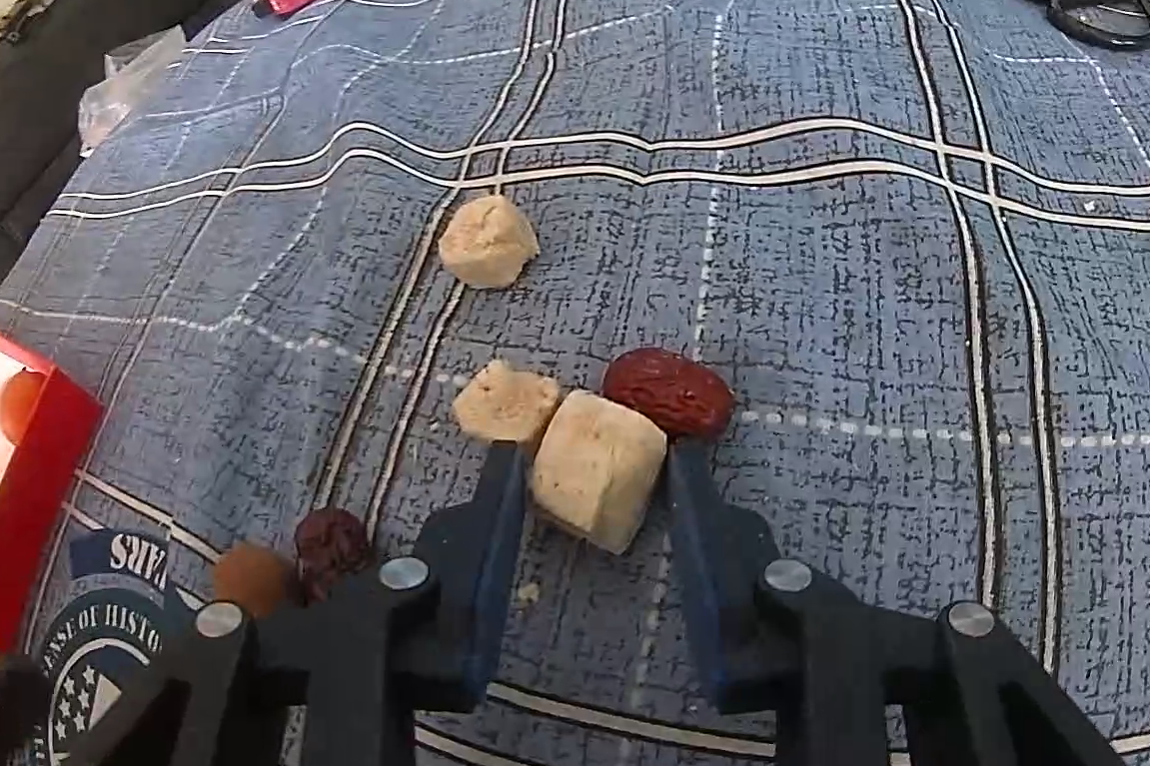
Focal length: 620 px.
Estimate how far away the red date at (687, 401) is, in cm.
13.0
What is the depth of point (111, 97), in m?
0.583
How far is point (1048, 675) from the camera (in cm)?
4.9
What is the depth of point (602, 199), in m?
0.175
